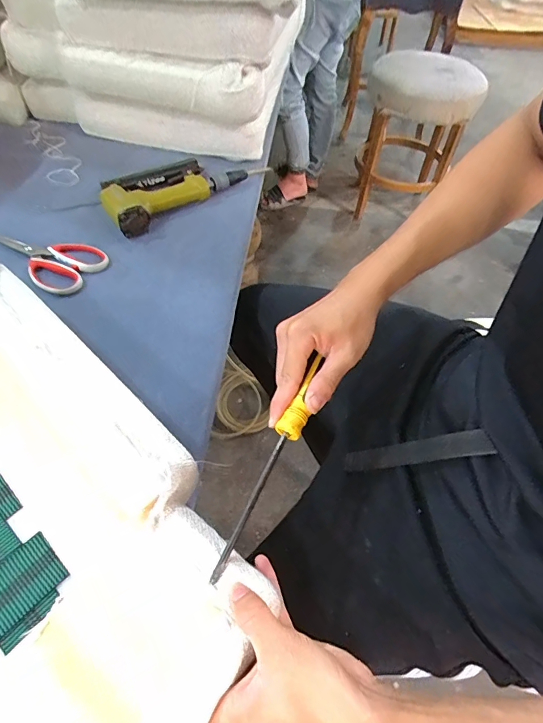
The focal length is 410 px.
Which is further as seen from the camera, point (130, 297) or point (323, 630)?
point (130, 297)

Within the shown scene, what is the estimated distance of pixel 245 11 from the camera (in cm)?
57.1

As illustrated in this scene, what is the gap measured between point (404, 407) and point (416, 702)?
0.254 m

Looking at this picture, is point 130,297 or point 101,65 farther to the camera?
point 101,65

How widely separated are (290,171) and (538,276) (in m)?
1.760

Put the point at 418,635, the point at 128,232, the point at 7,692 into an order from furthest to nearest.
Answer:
the point at 128,232, the point at 418,635, the point at 7,692

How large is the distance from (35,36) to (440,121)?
1308 millimetres

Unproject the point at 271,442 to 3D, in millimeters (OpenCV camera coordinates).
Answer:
(-1, 252, 1275)

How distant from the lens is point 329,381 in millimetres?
376

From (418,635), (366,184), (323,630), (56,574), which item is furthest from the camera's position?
(366,184)

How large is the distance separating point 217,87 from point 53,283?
0.402 meters

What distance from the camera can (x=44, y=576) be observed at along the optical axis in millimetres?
317

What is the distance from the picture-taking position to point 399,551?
39.0cm

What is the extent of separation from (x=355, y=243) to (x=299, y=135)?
0.525m

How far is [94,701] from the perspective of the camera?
0.880 feet

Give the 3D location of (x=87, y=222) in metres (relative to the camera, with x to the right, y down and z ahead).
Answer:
(-0.308, -0.234, 0.691)

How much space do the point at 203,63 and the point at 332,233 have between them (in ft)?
4.412

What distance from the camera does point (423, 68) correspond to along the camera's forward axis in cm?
153.9

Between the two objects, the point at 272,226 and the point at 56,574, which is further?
the point at 272,226

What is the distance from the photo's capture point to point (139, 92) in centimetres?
71.0

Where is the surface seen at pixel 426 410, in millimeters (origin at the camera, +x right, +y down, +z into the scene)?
(162, 52, 432)

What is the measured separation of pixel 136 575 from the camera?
1.030 feet

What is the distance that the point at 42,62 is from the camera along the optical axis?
2.311 ft
